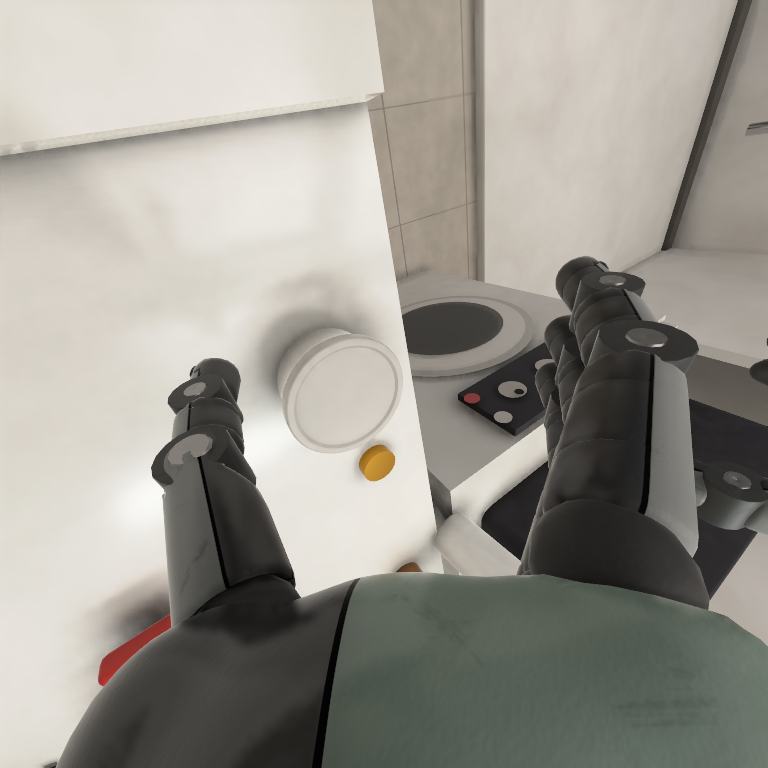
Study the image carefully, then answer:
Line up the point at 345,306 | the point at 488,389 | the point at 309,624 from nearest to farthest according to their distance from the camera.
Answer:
the point at 309,624 → the point at 345,306 → the point at 488,389

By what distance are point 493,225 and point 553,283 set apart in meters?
0.62

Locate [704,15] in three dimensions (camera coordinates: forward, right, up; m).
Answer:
(1.462, 1.500, 1.725)

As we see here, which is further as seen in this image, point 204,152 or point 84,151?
point 204,152

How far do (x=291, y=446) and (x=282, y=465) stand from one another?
0.062 feet

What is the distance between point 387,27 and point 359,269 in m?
1.13

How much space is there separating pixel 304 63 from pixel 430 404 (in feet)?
1.66

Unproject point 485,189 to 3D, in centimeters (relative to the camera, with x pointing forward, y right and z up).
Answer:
(122.4, 39.8, 76.2)

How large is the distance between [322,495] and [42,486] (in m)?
0.19

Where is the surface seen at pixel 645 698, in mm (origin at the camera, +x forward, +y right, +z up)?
(24, 20, -24)

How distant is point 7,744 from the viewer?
9.28 inches

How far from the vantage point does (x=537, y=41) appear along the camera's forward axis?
108.1 cm

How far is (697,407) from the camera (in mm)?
613

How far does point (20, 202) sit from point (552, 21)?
1679mm

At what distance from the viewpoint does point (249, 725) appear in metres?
0.03

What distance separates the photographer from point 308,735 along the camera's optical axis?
0.02 metres

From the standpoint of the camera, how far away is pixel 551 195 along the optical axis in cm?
142.4

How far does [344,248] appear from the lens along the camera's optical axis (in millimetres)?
214

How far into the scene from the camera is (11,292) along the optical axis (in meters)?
0.14

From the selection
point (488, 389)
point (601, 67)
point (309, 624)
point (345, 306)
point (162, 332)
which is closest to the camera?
point (309, 624)

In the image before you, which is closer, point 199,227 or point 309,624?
point 309,624

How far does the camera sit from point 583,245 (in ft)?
5.61

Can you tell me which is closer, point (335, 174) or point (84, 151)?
point (84, 151)
